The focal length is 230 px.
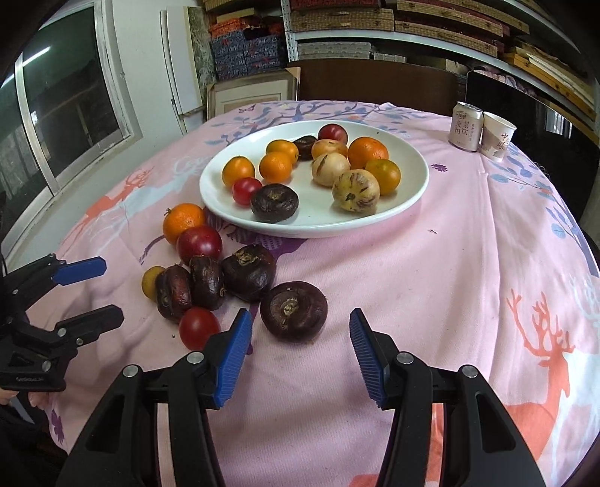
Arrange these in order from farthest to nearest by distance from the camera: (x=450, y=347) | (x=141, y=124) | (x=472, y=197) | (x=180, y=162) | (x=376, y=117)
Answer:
(x=141, y=124)
(x=376, y=117)
(x=180, y=162)
(x=472, y=197)
(x=450, y=347)

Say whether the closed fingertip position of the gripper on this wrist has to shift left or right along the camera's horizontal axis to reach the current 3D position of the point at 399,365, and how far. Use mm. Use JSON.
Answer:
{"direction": "right", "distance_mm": 34}

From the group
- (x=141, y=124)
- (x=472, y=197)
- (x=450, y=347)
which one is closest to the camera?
(x=450, y=347)

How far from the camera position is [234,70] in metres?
1.131

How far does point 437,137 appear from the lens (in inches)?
14.25

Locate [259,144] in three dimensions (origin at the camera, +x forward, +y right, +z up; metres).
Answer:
(0.310, -0.062, 0.164)

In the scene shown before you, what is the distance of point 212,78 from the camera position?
1.180m

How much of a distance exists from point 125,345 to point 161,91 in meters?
1.495

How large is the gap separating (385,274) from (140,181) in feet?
1.391

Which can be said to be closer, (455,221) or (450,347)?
(450,347)

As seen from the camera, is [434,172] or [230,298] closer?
[230,298]

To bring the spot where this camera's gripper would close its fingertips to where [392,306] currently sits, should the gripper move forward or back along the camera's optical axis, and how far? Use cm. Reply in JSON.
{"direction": "forward", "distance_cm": 2.1}

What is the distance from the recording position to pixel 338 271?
17.4 centimetres

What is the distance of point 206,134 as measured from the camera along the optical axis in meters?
0.448

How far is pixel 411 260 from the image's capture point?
0.173m

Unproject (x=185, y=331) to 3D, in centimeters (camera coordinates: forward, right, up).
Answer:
(12.4, -7.1, -4.7)

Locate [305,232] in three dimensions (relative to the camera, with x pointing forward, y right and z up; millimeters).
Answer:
(161, 3, 16)

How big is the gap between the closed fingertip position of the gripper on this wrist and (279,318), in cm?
1.5

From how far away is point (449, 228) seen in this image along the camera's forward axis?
193 mm

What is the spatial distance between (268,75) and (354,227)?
1321mm

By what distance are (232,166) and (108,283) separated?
19.0cm

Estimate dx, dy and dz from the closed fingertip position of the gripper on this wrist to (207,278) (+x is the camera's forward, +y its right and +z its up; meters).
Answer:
(0.010, -0.062, 0.022)

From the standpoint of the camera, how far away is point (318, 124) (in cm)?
31.9

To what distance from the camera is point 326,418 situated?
10.4 centimetres

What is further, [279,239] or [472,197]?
[472,197]

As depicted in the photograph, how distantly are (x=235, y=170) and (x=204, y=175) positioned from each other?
0.139 ft
